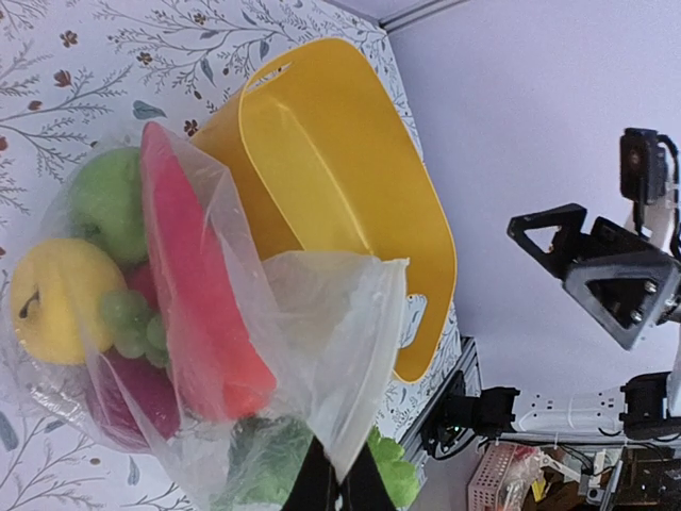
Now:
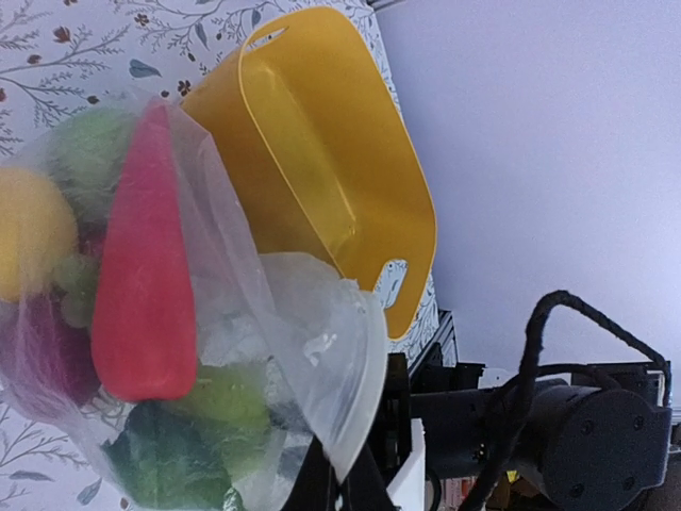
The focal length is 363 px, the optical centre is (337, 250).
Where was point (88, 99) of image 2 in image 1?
[92, 145]
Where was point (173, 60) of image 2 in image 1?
[179, 99]
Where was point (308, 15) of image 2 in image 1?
[315, 47]
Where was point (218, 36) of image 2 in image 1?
[225, 71]
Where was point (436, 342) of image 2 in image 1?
[459, 370]
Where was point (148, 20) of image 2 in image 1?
[151, 59]
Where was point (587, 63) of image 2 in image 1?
[605, 78]
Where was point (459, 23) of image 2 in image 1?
[473, 43]
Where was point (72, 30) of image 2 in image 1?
[73, 73]
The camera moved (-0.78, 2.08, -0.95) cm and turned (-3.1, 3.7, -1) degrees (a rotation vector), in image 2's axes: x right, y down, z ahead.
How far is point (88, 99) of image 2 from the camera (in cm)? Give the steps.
Same point in image 1: (92, 145)
Lens distortion: too large to triangulate
Estimated depth ≈ 21.8 cm
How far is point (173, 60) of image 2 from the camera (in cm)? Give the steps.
Same point in image 1: (179, 99)
Lens distortion: too large to triangulate
Estimated depth ≈ 28.2 cm
